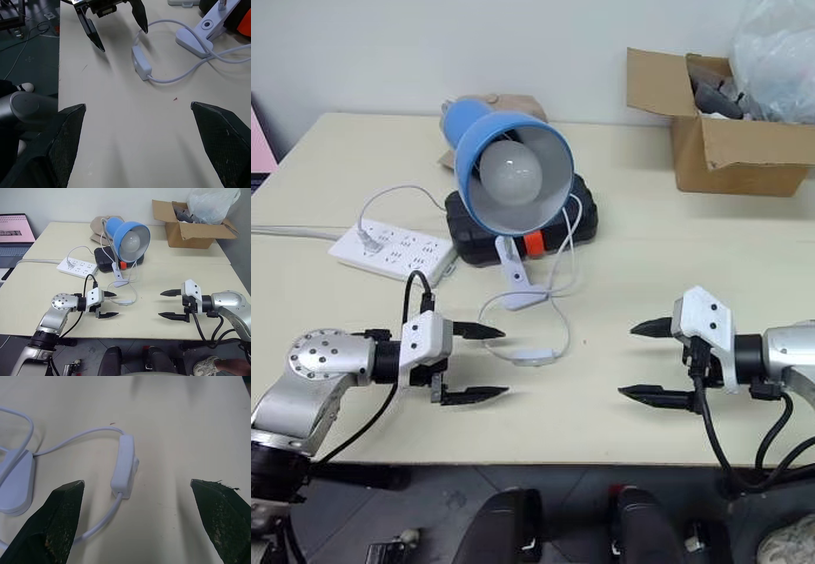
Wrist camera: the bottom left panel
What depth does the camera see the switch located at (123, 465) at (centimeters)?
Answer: Roughly 12.5 centimeters.
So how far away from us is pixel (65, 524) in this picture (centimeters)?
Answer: It's about 7.2 centimeters away.
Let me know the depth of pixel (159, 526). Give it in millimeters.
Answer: Approximately 119 millimeters.
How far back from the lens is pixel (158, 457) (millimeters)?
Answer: I'd say 153 millimeters.
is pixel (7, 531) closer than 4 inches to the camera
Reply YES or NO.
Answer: NO
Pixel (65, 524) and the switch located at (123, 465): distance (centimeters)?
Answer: Around 6.6 centimeters, point to point.
